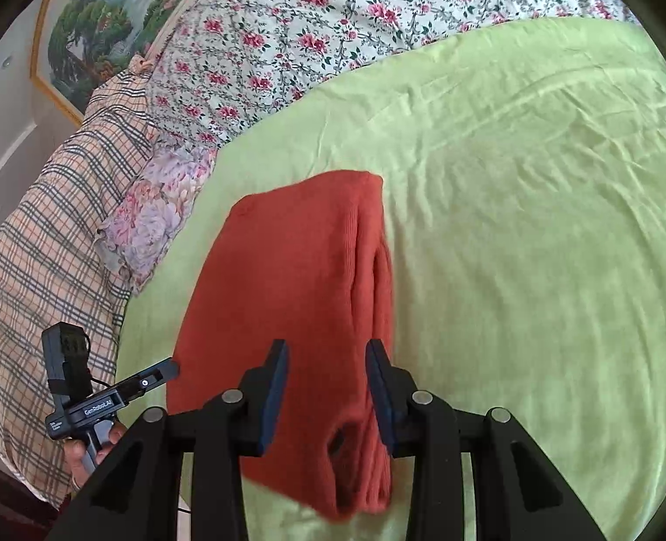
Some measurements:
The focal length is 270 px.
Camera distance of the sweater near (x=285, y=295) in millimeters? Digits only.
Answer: 197
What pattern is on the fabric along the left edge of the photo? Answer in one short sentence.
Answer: It has a plaid pattern of dark and light lines on a beige-pink background.
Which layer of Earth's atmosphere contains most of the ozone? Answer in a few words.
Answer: The stratosphere
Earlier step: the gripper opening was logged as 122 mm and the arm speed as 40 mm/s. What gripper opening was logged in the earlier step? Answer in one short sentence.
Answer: The gripper opening was logged as 122 mm.
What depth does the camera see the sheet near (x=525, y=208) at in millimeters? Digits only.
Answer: 150
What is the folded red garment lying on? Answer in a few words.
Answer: A light green sheet
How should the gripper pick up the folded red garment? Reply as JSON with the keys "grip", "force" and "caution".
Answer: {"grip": "pinch all the folded layers together", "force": "gentle but firm", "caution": "lift slowly so it does not unfold or snag"}
